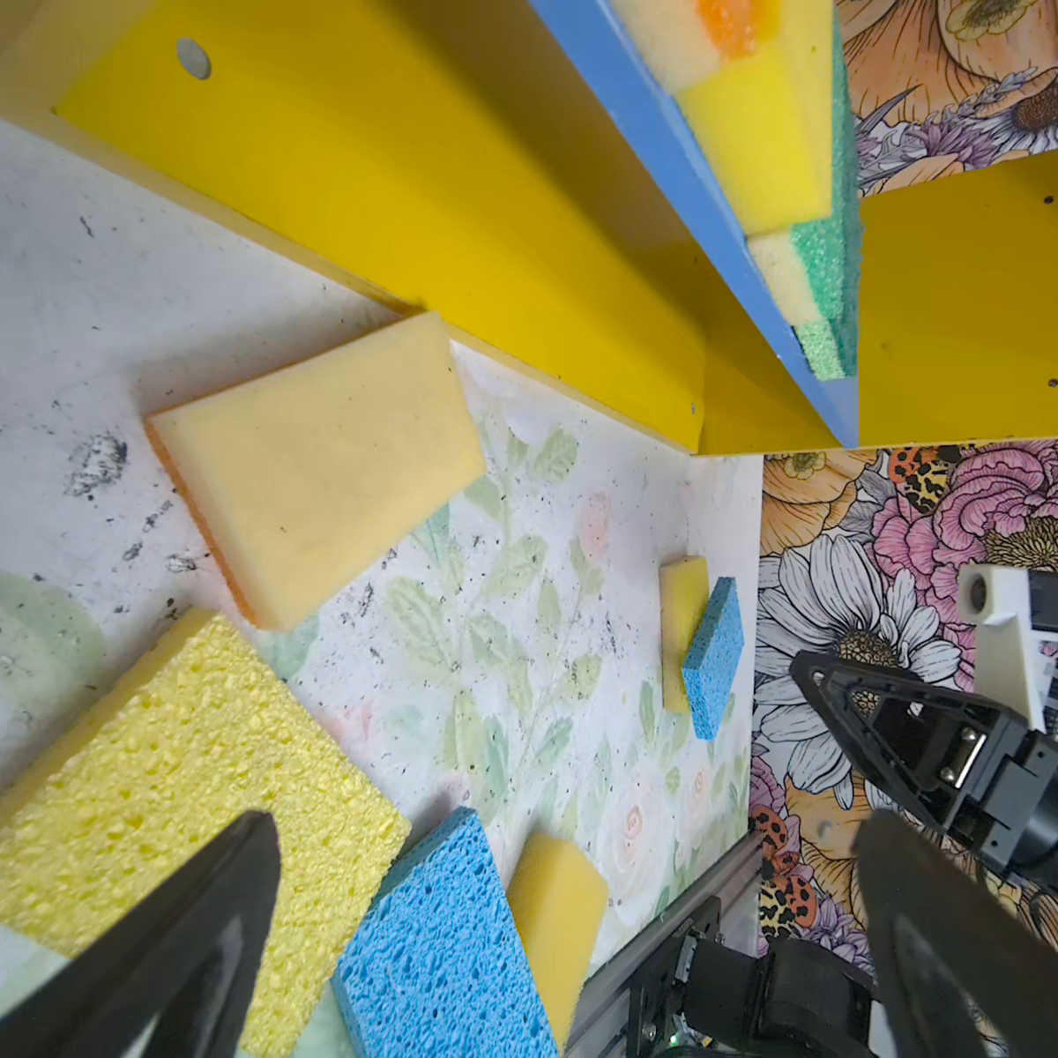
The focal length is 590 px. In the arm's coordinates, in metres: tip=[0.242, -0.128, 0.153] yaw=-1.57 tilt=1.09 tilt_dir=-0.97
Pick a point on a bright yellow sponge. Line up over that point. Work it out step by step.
Bright yellow sponge: at (201, 743)
Spot straight below the gripper: (160, 726)
Offset right in the picture ≈ 0.011 m
Offset up in the picture ≈ -0.007 m
Picture right, in the arm's axes = (cos(yaw), sin(yaw)) = (cos(-1.57), sin(-1.57)) = (0.001, -1.000)
Picture up, in the arm's axes = (-sin(yaw), cos(yaw)) = (1.000, 0.001)
Move = offset right * picture right + offset up * picture up = 0.011 * (0.001, -1.000) + (-0.007) * (1.000, 0.001) = (-0.007, -0.011) m
Target = tip + move = (0.242, -0.128) + (-0.007, -0.011) = (0.235, -0.139) m
Length of the move = sqrt((-0.007)^2 + (-0.011)^2) = 0.013 m
Lined up already (within 0.02 m)? 0.013 < 0.02, so yes
